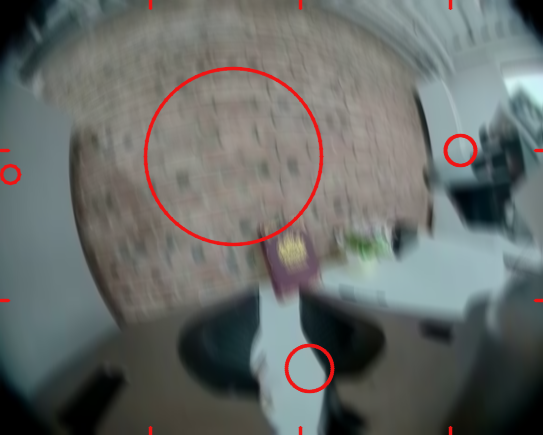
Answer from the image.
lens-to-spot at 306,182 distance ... 19.5 inches
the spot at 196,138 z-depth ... 14.9 inches
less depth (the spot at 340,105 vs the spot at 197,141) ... The spot at 197,141
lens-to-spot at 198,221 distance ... 16.5 inches
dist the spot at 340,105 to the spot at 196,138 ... 23.6 inches
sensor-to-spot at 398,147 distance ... 24.5 inches
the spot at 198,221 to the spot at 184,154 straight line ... 8.4 inches
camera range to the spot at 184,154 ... 14.9 inches
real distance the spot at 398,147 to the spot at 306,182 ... 28.3 inches
